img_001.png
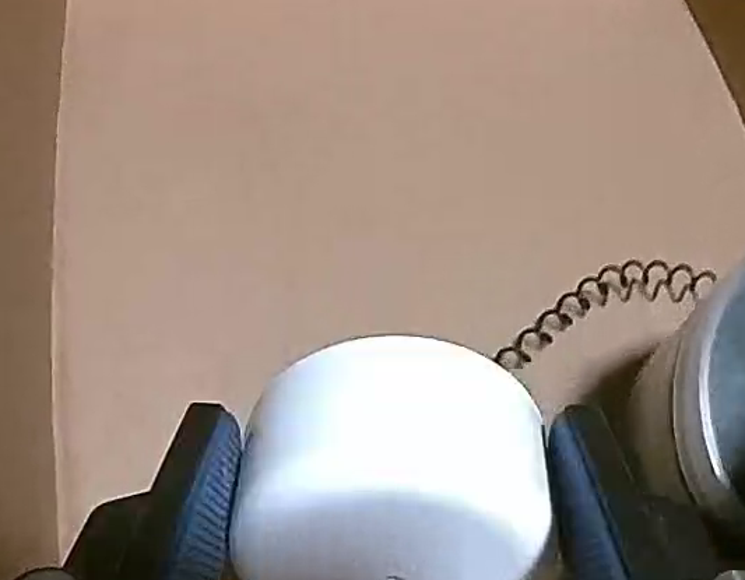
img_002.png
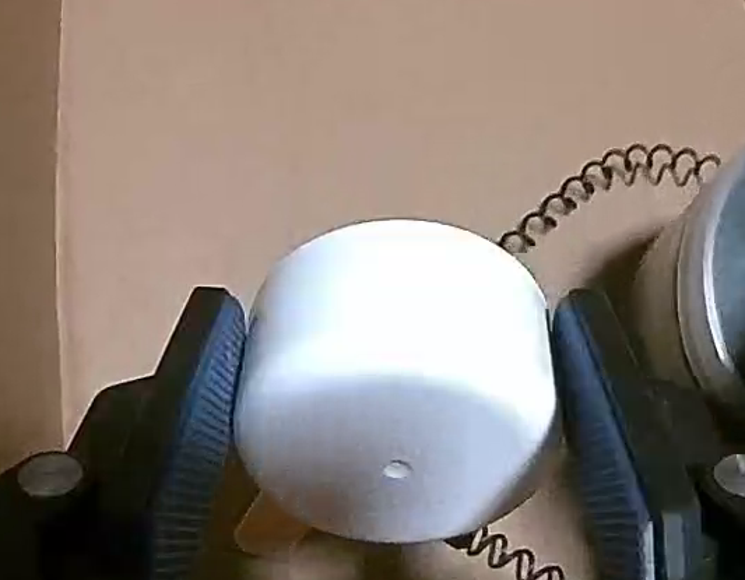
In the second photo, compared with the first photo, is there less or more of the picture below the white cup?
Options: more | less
more

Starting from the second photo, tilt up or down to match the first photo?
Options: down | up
up

